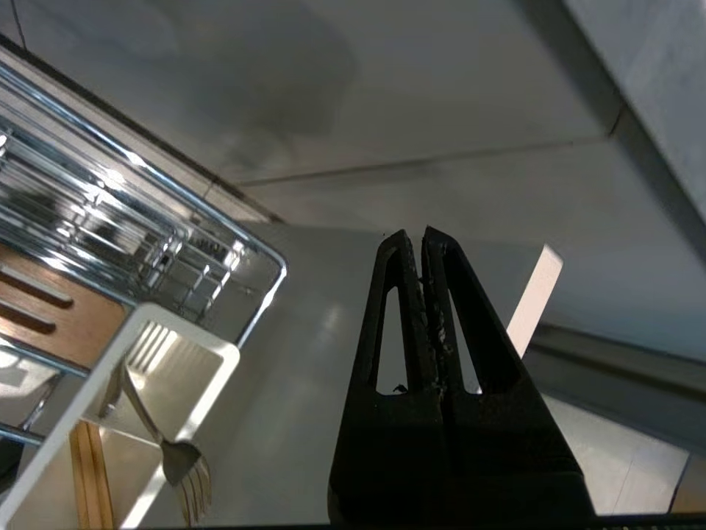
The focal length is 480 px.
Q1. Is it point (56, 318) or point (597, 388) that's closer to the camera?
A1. point (56, 318)

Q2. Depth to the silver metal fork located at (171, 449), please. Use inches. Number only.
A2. 12.3

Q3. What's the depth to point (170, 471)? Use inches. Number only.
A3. 12.0

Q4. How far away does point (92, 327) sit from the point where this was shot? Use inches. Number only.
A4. 11.9

